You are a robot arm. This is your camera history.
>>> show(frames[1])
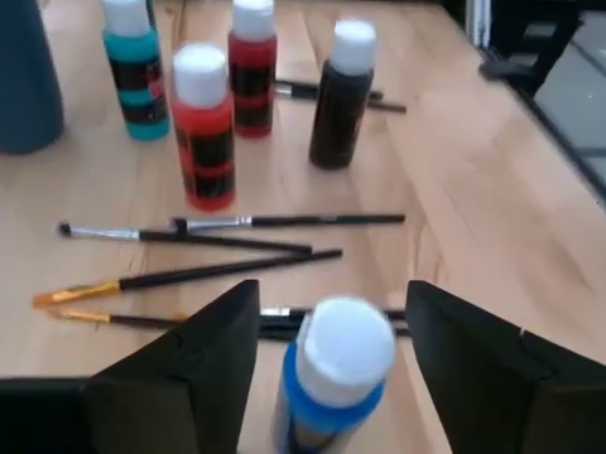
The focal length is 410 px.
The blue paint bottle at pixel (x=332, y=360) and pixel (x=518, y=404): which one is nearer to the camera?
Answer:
pixel (x=518, y=404)
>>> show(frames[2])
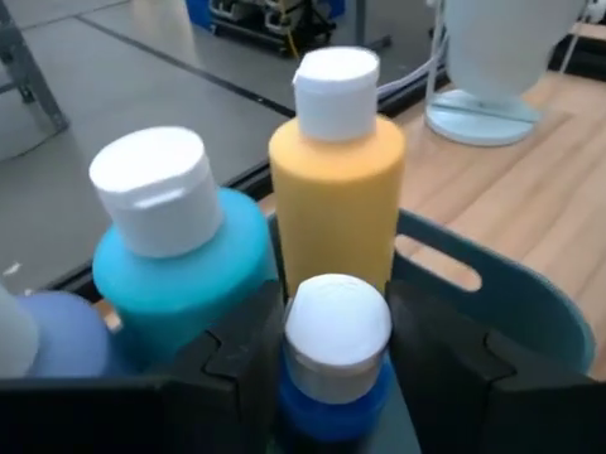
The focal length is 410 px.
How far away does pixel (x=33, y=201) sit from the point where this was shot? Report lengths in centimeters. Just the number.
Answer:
176.1
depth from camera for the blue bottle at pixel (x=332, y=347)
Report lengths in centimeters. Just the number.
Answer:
9.5
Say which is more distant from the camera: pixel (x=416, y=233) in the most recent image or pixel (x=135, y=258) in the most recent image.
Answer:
pixel (x=416, y=233) in the most recent image
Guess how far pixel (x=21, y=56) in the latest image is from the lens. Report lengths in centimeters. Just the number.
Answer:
196.8
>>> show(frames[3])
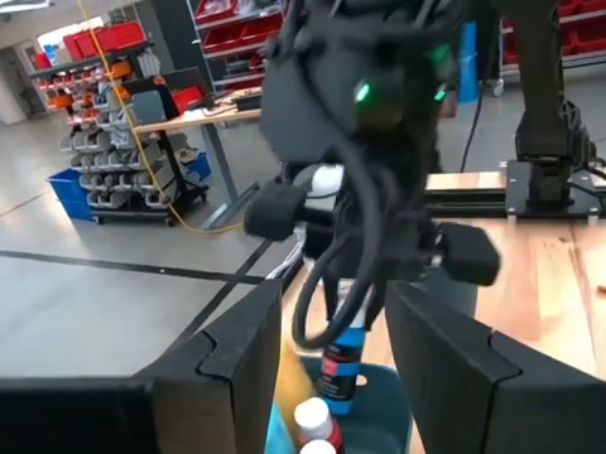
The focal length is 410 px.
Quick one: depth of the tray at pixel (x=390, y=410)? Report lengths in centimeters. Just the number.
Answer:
36.9
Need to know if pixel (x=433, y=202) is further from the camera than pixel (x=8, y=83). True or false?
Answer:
False.
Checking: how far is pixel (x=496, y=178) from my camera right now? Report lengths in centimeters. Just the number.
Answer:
76.2
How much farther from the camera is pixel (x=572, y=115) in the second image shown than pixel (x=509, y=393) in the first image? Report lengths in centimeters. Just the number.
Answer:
34.3
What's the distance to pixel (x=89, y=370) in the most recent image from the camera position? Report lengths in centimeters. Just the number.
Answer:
181.5
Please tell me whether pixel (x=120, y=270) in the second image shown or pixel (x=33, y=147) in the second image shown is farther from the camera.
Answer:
pixel (x=33, y=147) in the second image shown
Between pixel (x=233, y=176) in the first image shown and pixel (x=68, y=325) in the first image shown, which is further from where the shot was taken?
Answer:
pixel (x=233, y=176) in the first image shown
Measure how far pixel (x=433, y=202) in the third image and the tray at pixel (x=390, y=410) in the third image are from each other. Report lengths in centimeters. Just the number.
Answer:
44.5
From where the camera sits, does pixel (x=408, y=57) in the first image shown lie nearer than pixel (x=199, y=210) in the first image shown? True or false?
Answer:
False.
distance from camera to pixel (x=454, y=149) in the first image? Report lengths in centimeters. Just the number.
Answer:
33.8
